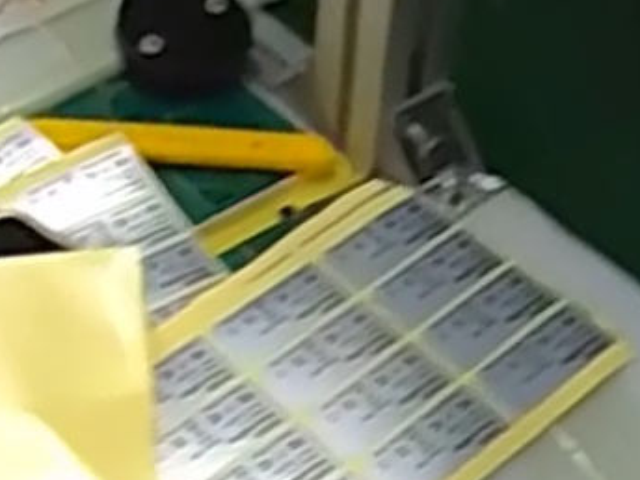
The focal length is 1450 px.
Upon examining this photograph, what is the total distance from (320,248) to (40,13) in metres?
0.191

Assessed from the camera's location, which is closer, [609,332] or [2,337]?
[2,337]

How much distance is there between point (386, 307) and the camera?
541mm

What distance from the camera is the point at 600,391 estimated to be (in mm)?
521

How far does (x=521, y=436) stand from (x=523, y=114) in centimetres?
28.4

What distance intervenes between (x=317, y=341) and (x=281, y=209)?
0.082 metres

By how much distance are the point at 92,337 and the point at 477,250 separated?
6.76 inches

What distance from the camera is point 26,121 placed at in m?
0.607

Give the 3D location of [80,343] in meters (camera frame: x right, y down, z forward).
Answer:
(-0.075, 0.033, 0.453)

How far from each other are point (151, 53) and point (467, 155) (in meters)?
0.146

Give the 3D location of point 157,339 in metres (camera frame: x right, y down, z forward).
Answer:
(-0.060, 0.037, 0.533)

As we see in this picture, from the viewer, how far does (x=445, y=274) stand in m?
0.553

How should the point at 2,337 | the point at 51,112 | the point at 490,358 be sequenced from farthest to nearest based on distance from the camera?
the point at 51,112 > the point at 490,358 > the point at 2,337

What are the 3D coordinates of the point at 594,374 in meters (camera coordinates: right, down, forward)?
(0.098, 0.048, 0.524)

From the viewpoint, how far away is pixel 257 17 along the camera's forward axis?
677 millimetres

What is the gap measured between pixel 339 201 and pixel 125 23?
13.4 centimetres

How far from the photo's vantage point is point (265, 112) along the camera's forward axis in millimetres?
622

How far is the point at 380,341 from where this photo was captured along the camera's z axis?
53.0 cm

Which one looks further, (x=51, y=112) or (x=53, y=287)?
(x=51, y=112)

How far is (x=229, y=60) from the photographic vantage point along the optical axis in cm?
64.7

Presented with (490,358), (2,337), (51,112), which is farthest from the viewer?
(51,112)

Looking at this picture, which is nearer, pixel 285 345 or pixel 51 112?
pixel 285 345

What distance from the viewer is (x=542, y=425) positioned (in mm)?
510
